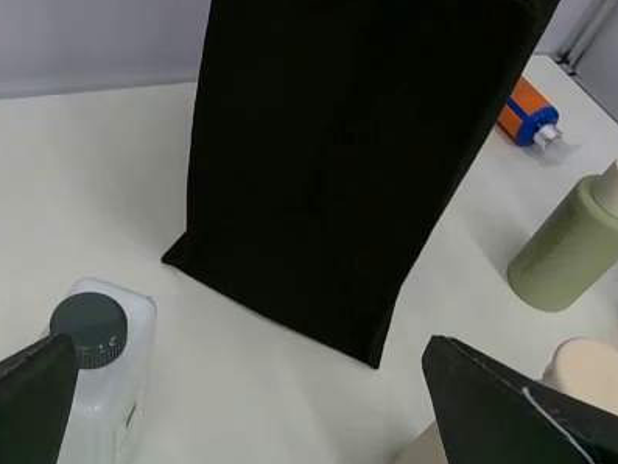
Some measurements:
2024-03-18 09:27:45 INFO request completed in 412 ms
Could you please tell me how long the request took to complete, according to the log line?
412 ms

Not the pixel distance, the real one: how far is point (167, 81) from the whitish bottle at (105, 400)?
0.51 m.

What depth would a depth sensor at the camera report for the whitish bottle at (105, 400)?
0.28 m.

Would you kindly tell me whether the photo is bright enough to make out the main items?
Yes, the scene is lit well enough to make out the main items, though the darkest areas show little detail.

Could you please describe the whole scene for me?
A large black item with a flared bottom edge stands on a white surface, with several containers around it. On the left is a whitish container with a dark round cap, and on the right are an orange and blue container, a green bottle and a beige container. Two dark gripper fingers reach in from the lower corners.

